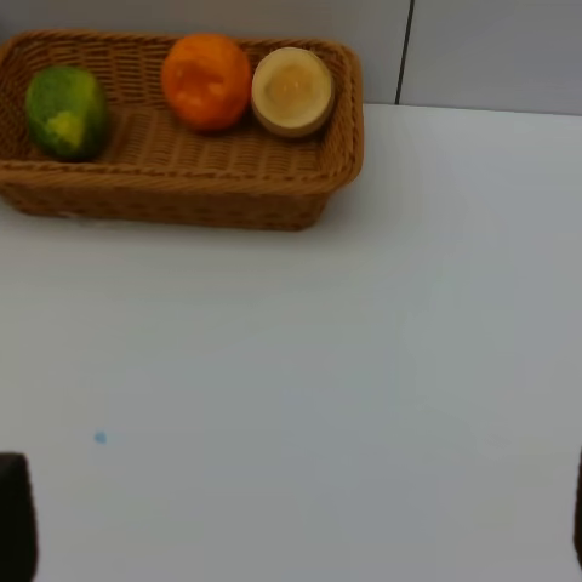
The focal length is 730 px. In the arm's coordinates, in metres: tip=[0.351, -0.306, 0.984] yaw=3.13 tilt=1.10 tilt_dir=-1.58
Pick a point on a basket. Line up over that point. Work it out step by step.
Basket: at (158, 172)
Spot straight below the gripper: below the picture
Offset right in the picture ≈ -0.088 m
Offset up in the picture ≈ 0.329 m
Picture right, in the arm's axes = (cos(yaw), sin(yaw)) = (cos(3.13), sin(3.13)) = (-1.000, 0.012)
Picture up, in the arm's axes = (-sin(yaw), cos(yaw)) = (-0.012, -1.000)
Move = offset right × picture right + offset up × picture up = -0.088 × (-1.000, 0.012) + 0.329 × (-0.012, -1.000) = (0.084, -0.330) m
New position = tip + move = (0.351, -0.306) + (0.084, -0.330) = (0.435, -0.636) m
Length of the move = √(0.084² + (-0.330)²) = 0.341 m
Already lined up (within 0.02 m)? 0.341 ≥ 0.02, so no
